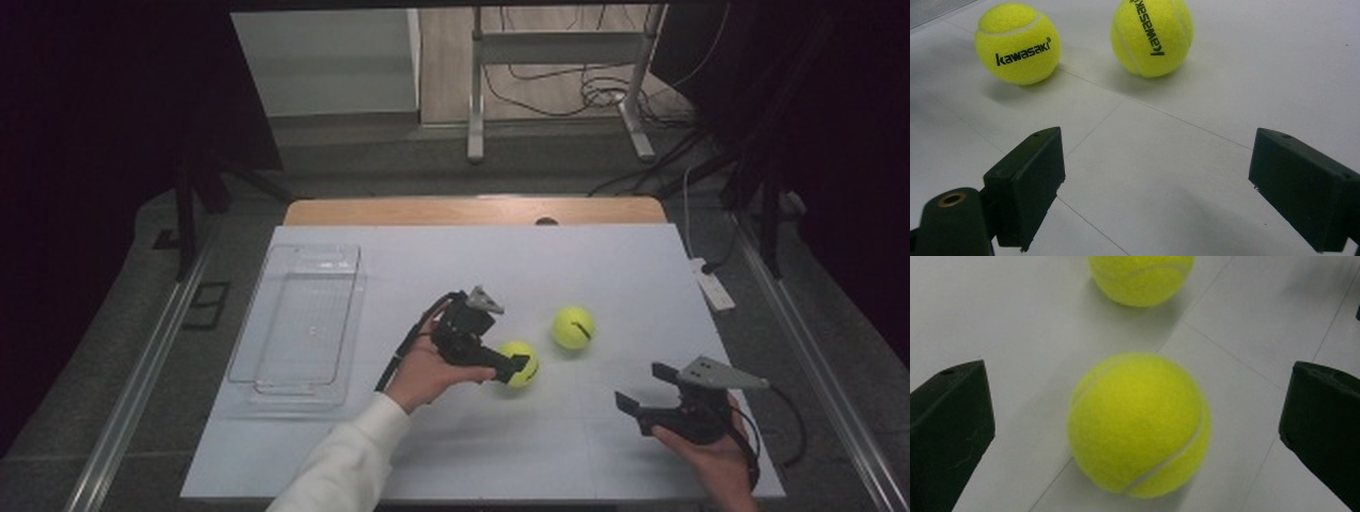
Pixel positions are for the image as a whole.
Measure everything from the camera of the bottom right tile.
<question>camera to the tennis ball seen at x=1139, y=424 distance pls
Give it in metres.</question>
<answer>0.124 m</answer>
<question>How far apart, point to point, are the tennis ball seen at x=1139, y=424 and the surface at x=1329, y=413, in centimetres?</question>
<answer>6.3 cm</answer>
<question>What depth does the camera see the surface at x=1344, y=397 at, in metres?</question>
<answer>0.075 m</answer>
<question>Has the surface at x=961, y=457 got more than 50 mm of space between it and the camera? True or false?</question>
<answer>true</answer>
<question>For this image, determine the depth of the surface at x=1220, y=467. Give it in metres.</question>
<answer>0.190 m</answer>
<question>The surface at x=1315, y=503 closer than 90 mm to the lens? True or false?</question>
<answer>false</answer>
